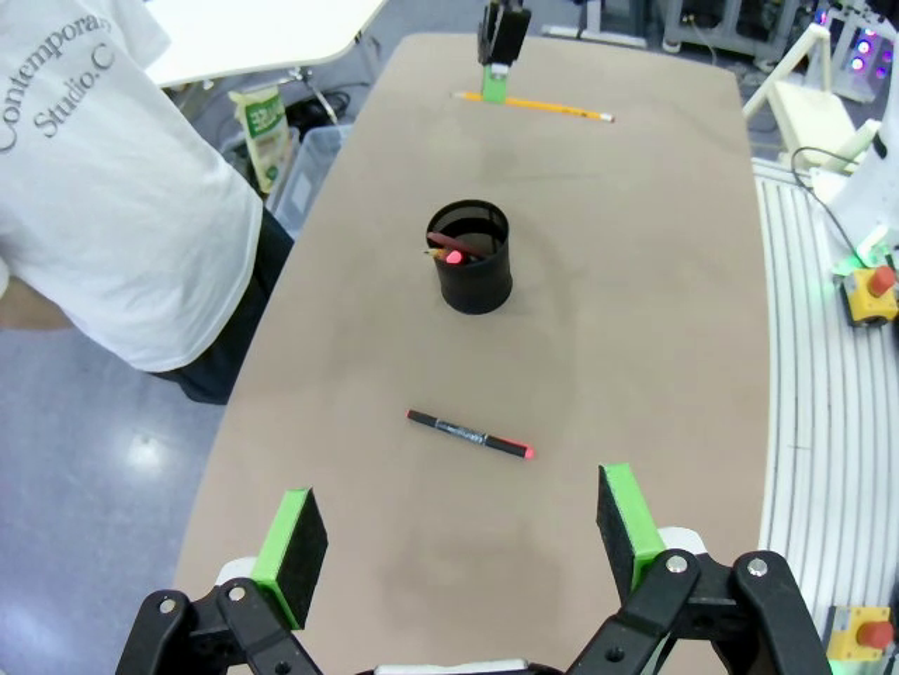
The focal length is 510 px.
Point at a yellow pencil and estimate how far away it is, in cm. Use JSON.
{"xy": [563, 108], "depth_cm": 66.9}
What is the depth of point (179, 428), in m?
1.63
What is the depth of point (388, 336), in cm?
57.4
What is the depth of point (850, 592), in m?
0.48
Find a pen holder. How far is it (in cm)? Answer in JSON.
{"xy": [475, 284], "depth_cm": 51.4}
